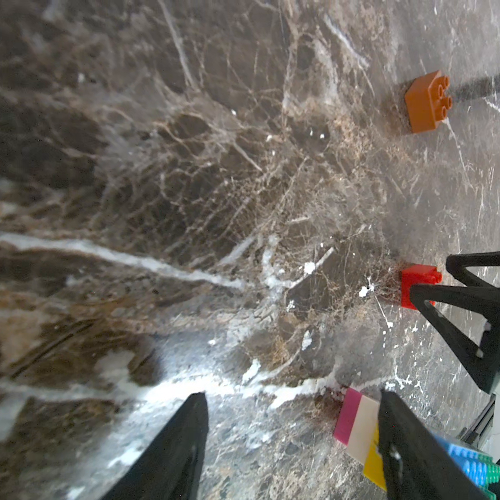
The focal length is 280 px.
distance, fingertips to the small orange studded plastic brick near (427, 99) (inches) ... 9.0
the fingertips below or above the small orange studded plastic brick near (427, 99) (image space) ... below
